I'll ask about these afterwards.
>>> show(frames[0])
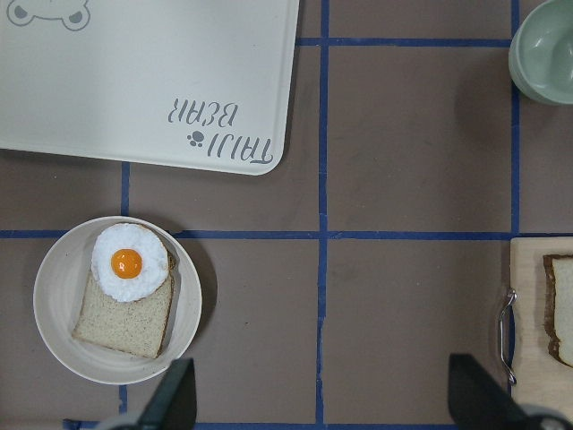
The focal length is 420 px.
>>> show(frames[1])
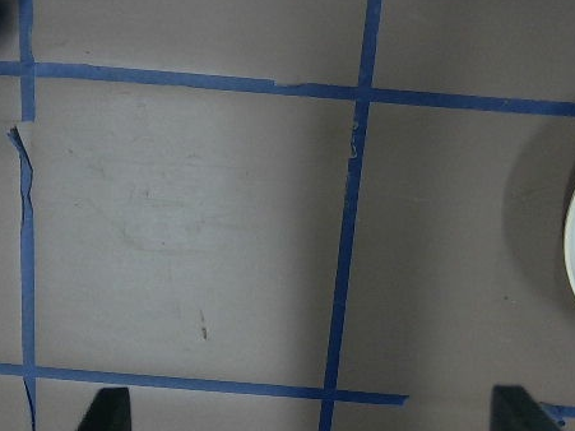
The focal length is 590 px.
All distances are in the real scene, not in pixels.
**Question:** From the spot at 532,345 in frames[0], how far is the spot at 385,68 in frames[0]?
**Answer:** Approx. 38.2 centimeters

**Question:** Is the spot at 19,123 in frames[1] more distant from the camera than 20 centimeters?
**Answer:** Yes

